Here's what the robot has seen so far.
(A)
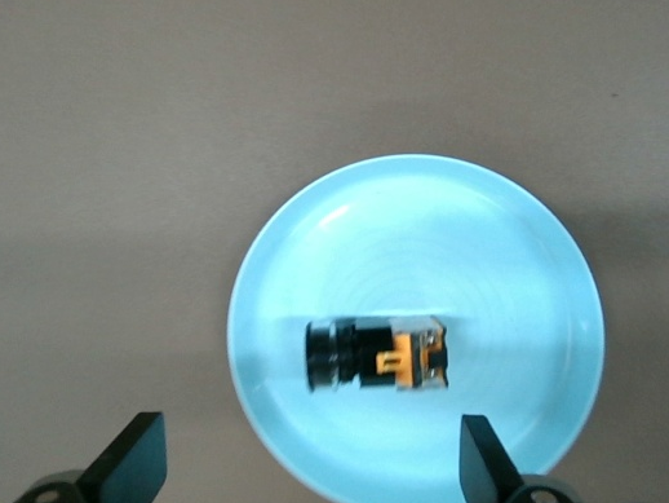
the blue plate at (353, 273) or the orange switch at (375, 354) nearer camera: the orange switch
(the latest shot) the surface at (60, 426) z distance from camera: 30.0 centimetres
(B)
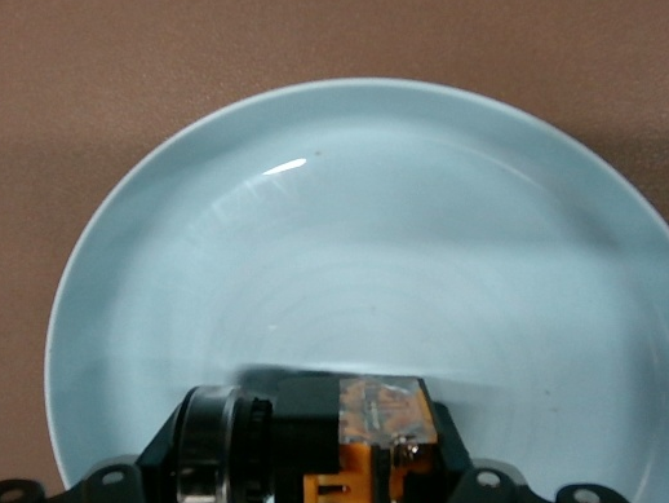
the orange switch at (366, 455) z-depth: 11.3 centimetres
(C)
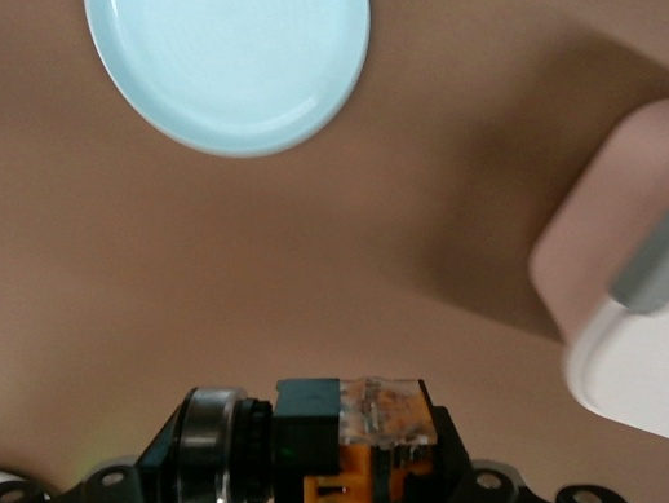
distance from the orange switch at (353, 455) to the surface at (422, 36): 33.0 centimetres
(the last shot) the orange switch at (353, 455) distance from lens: 11.2 centimetres
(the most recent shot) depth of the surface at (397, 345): 50.0 centimetres
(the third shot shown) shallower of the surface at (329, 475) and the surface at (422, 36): the surface at (329, 475)
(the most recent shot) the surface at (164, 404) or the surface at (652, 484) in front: the surface at (164, 404)
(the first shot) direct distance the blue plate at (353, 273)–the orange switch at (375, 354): 5.1 centimetres
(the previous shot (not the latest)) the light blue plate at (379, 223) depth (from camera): 13.9 centimetres
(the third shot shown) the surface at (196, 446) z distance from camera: 11.8 centimetres
